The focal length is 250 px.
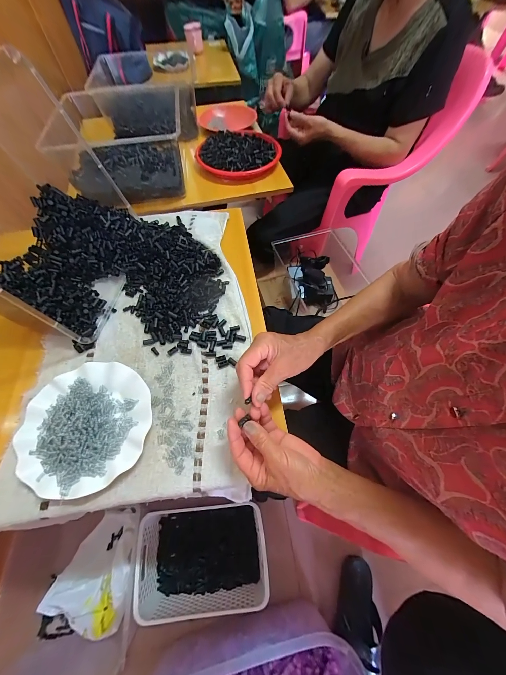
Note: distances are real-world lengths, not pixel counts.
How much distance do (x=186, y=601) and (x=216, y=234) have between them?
0.884m

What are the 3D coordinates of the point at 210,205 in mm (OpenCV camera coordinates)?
(-111, -346, 649)

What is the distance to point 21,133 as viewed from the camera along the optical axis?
720mm

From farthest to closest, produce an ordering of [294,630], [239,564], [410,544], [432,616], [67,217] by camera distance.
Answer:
1. [239,564]
2. [294,630]
3. [67,217]
4. [432,616]
5. [410,544]

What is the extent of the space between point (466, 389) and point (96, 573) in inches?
34.92

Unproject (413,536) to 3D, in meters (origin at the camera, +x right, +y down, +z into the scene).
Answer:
(0.176, 0.218, 0.271)

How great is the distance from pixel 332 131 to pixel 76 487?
977mm

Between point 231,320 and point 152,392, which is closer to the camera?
point 152,392

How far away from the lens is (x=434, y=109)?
65.4 cm

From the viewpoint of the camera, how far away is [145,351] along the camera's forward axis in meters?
0.432

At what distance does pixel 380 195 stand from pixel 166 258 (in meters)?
0.781

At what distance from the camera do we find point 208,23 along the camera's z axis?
131.2cm

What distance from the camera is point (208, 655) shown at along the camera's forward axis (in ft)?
1.713

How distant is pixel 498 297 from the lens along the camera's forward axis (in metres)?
0.227

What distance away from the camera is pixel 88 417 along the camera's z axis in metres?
0.359

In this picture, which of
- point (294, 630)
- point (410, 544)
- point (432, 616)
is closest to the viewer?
point (410, 544)

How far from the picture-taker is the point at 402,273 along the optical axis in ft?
1.269

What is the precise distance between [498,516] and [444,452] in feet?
0.221

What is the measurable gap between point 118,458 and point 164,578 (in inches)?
21.45

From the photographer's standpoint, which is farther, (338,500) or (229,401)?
(229,401)

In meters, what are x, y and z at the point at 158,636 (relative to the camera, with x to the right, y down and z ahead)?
(-0.225, 0.715, 0.591)

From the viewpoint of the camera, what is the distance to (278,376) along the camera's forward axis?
1.056 feet

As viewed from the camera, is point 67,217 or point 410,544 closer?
point 410,544
